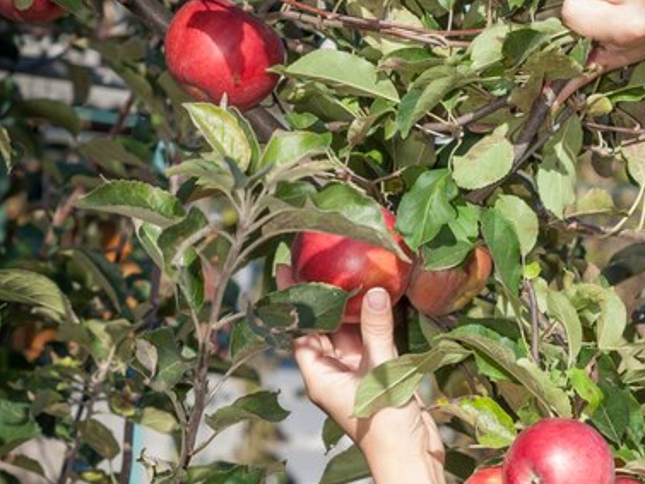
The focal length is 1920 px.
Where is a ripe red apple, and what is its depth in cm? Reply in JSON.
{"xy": [223, 52], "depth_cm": 126.5}
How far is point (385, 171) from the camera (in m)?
1.29
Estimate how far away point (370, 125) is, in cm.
123.8
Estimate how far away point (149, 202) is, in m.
1.13
